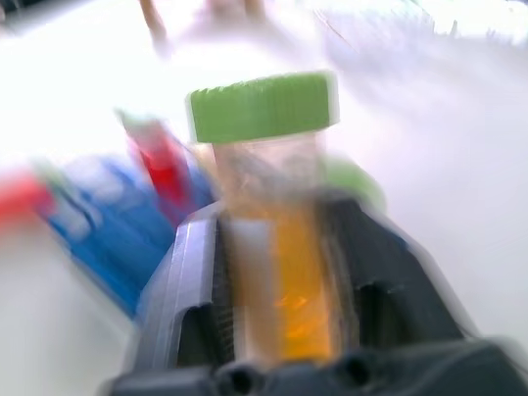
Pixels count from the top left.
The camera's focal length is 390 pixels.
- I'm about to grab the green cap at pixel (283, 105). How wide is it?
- I'd put it at 1.1 cm.
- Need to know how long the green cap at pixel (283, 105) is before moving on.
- My estimate is 2.8 cm.
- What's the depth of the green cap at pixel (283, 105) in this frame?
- Somewhere near 7.6 cm.
